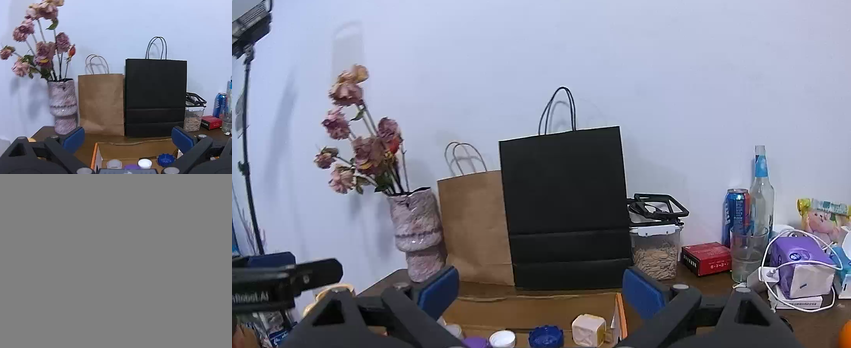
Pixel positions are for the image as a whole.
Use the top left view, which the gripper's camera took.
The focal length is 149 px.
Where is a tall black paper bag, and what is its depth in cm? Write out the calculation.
Location: (155, 98)
Edge pixels: (154, 137), (155, 59)
Span in pixels = sqrt((155 - 154)^2 + (137 - 59)^2) = 78 px
Physical span ≈ 32.9 cm
Depth = focal length * physical span / span in pixels = 149 * 32.9 / 78 = 62.8 cm
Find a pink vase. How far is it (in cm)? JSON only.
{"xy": [62, 106], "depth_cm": 57.4}
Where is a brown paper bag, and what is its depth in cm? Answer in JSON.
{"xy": [100, 103], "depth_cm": 63.5}
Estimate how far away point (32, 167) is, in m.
0.053
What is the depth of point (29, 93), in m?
0.679
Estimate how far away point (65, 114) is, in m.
0.586
